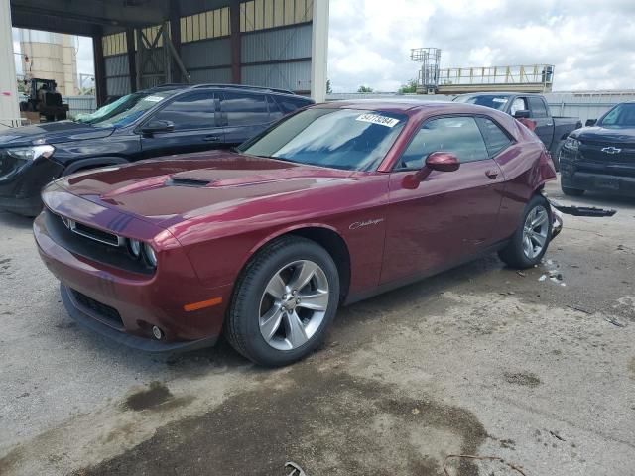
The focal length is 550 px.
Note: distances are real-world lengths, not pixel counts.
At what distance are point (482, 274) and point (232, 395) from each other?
3085mm

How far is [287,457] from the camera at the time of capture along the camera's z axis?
95.4 inches

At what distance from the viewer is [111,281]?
9.14 ft

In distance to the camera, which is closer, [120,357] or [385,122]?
[120,357]

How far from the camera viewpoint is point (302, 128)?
4371 mm

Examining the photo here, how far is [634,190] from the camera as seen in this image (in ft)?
27.6

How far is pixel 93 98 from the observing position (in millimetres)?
32781

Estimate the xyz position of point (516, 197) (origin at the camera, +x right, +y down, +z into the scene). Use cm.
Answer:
(176, -36, 489)

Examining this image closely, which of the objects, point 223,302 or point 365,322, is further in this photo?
point 365,322

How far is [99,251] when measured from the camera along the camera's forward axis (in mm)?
3014

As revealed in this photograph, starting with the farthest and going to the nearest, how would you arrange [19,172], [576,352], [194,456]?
[19,172] → [576,352] → [194,456]

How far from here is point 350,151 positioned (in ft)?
12.7

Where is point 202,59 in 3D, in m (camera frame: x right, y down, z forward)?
(-4.79, -7.45, 23.09)

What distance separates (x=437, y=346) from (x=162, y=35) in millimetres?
23483

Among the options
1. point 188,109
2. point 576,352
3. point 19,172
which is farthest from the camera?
point 188,109

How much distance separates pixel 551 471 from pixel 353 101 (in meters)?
3.11

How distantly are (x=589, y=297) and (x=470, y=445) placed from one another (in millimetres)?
2649

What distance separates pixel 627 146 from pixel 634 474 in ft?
24.1

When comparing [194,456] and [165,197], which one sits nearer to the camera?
[194,456]

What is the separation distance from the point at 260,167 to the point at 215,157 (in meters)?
0.68

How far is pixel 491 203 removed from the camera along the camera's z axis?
15.0 ft

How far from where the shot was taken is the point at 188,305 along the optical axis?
274cm

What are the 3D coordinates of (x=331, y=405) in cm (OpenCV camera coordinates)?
(7, 87, 286)
